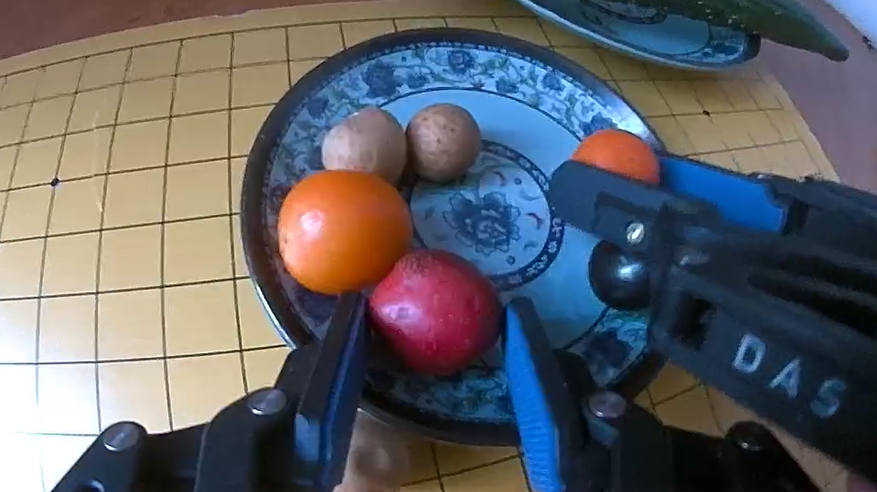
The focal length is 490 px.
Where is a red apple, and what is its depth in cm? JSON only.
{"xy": [433, 310], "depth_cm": 10.9}
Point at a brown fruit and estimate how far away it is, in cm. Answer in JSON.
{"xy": [370, 461], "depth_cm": 10.0}
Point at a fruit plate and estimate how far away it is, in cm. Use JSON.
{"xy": [453, 65], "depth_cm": 19.0}
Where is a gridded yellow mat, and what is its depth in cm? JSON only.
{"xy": [115, 151], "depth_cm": 15.5}
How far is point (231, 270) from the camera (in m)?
0.14
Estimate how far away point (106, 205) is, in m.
0.14
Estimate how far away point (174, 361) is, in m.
0.12
